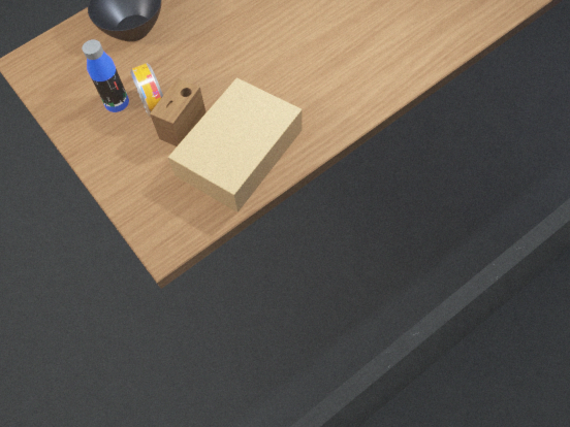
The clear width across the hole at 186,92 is 0.019 metres.
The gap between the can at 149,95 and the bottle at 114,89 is 0.019 metres.
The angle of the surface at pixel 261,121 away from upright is 90°.
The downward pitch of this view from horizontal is 61°.
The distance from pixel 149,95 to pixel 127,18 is 0.272 metres.
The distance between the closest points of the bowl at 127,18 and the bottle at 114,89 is 0.085 metres.
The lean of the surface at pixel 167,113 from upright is 89°.
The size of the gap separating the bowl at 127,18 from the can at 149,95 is 0.089 metres.
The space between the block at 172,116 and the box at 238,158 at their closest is 0.025 metres.
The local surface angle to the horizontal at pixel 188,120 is 90°.
